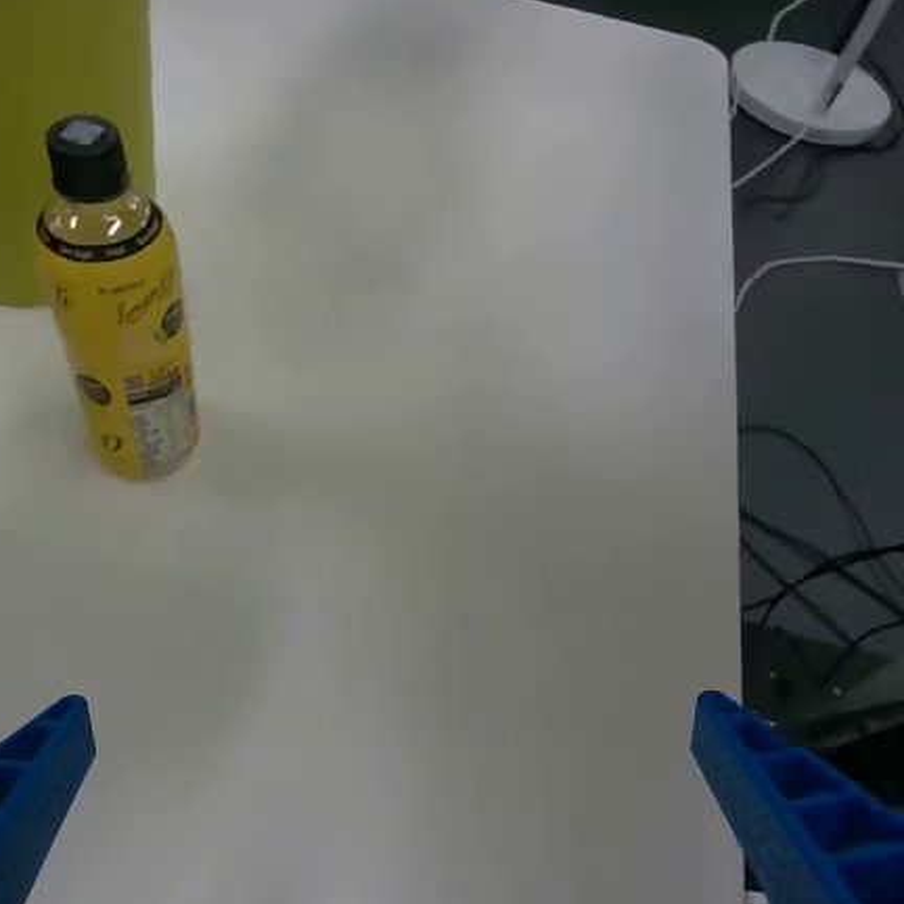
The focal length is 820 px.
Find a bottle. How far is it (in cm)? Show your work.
Pixel: (124, 342)
Endpoints: (50, 307), (181, 288)
Apparent size = sqrt((181 - 50)^2 + (307 - 288)^2) = 132 px
Physical size: about 6.0 cm
Depth = focal length * physical size / apparent size = 820 * 6.0 / 132 = 37.3 cm
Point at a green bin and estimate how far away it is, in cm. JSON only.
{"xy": [26, 80], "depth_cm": 42.1}
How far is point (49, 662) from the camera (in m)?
0.413
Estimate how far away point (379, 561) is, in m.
0.471
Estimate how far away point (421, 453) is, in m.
0.520
